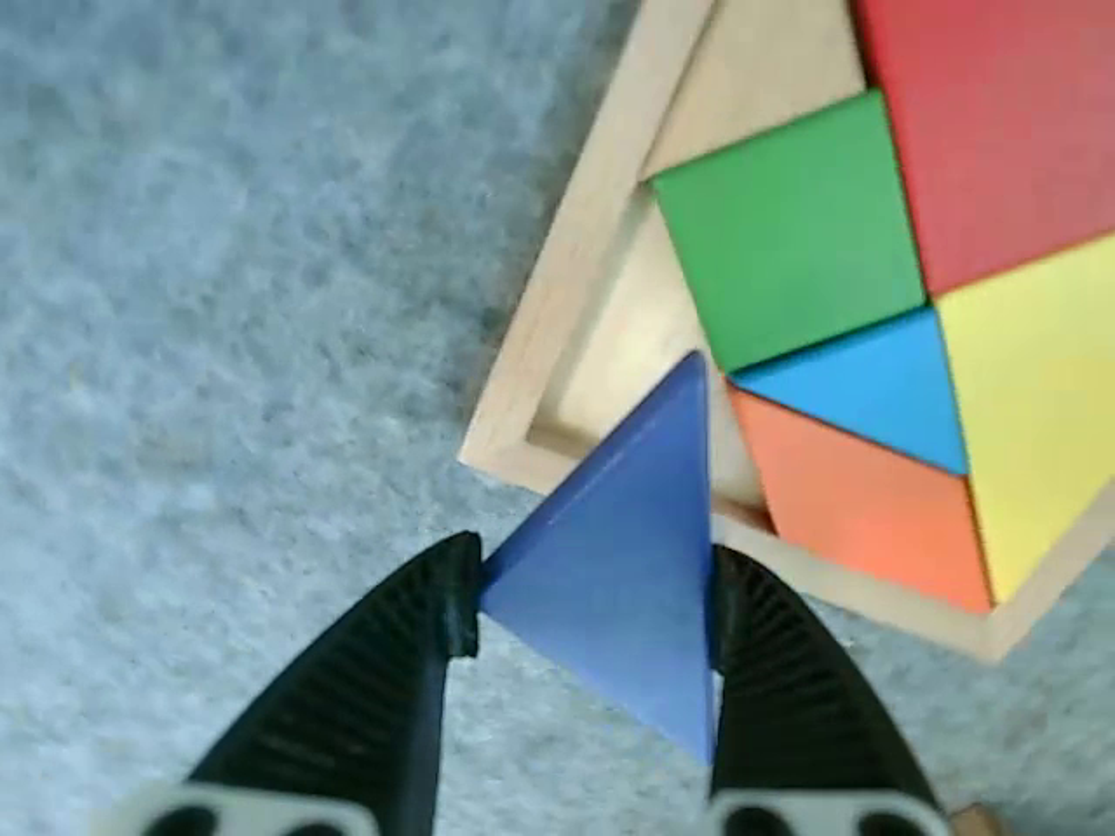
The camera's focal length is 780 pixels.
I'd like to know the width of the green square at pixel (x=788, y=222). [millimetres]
36 mm

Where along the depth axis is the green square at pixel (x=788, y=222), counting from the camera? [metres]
0.124 m

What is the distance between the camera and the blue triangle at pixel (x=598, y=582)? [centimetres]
11.3 cm

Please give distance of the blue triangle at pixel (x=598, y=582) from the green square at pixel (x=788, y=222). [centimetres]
6.3 cm

